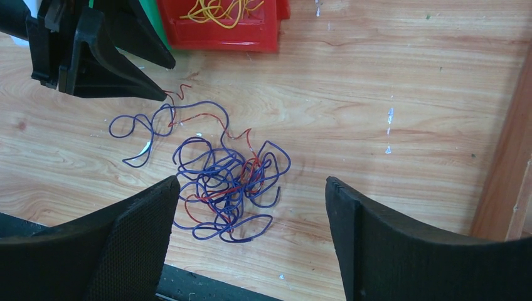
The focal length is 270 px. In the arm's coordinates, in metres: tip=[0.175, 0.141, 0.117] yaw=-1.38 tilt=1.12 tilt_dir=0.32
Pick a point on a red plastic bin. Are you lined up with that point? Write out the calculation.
Red plastic bin: at (253, 36)
Going straight down, the gripper lands at: (288, 196)
Error right in the image ≈ -0.023 m
Error up in the image ≈ 0.148 m
Image right, in the arm's axes = (cos(yaw), sin(yaw)) = (cos(-1.38), sin(-1.38)) = (0.190, -0.982)
Image up, in the arm's axes = (-sin(yaw), cos(yaw)) = (0.982, 0.190)
Move = error right × image right + error up × image up = -0.023 × (0.190, -0.982) + 0.148 × (0.982, 0.190) = (0.141, 0.051) m
Goal = tip + move = (0.175, 0.141) + (0.141, 0.051) = (0.316, 0.192) m
Distance to move = √(0.141² + 0.051²) = 0.150 m
Lined up (within 0.02 m)? 0.150 ≥ 0.02, so no
